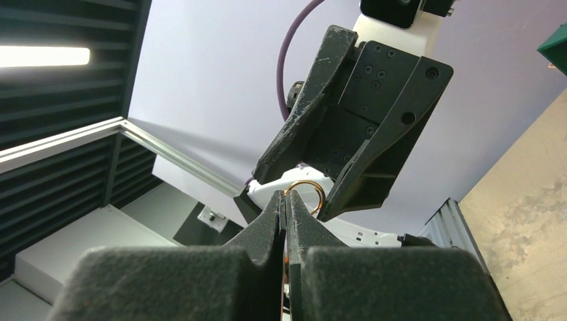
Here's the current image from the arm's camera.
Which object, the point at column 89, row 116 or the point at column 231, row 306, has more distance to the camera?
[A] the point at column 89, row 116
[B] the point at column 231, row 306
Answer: A
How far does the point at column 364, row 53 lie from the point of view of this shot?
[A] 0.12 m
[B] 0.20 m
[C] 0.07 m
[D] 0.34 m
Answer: B
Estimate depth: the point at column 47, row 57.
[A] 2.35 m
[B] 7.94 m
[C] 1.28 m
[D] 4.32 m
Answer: A
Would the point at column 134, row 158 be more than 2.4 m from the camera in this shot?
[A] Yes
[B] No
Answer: A
